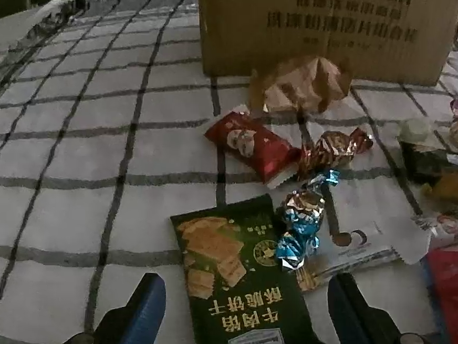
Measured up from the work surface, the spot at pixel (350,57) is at 0.022 m.
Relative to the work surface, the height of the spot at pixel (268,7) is 0.062 m.
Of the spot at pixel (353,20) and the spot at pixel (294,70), the spot at pixel (353,20) is higher.
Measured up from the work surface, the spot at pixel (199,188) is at 0.000 m.
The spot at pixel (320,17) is 0.057 m above the work surface.
